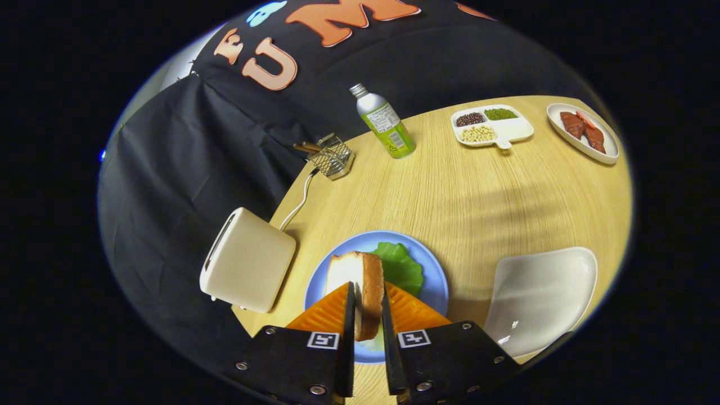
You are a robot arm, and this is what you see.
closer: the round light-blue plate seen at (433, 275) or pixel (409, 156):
the round light-blue plate seen at (433, 275)
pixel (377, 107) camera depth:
11 inches
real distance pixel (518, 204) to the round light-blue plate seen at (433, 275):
6 inches
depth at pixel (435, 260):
7 inches
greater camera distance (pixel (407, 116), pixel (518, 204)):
pixel (407, 116)
